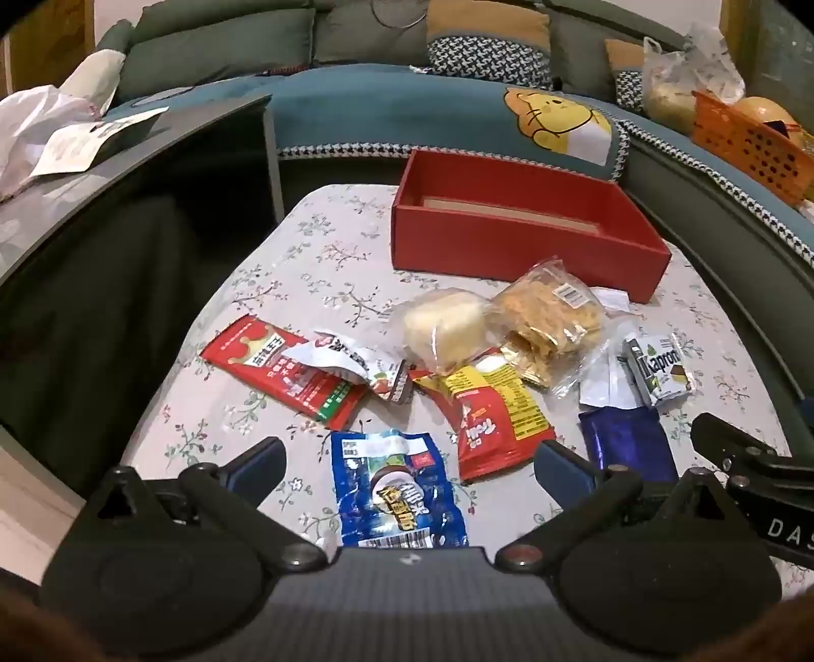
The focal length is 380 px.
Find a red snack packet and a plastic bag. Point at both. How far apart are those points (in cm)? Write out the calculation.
Red snack packet: at (247, 350), depth ~ 27.2 cm
Plastic bag: at (447, 327), depth ~ 25.1 cm
Offset in the image plane ~ 15.0 cm
Depth offset = 27.2 - 25.1 = 2.1 cm
Distance = sqrt(offset in the image plane**2 + depth offset**2) = sqrt(15.0**2 + 2.1**2) = 15.1 cm
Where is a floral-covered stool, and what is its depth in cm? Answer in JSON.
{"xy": [323, 270], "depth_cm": 36.1}
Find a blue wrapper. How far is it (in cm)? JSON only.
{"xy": [394, 490], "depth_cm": 20.3}
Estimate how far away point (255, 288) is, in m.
0.331
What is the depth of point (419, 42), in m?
0.844
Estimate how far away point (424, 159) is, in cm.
44.0
